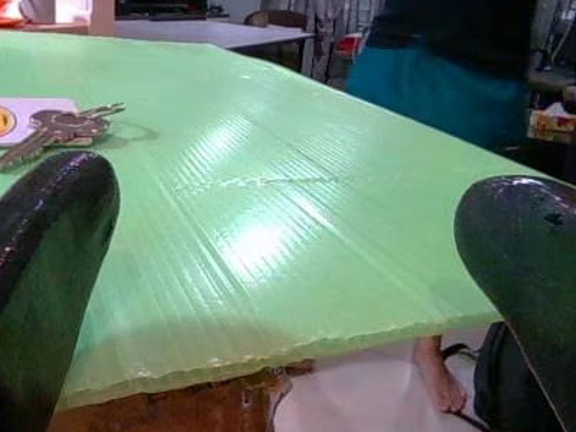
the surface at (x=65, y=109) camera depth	24 centimeters
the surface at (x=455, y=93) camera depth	102 centimeters
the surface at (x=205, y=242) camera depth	15 centimeters
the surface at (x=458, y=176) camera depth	24 centimeters
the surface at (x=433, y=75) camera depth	103 centimeters
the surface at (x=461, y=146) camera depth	30 centimeters
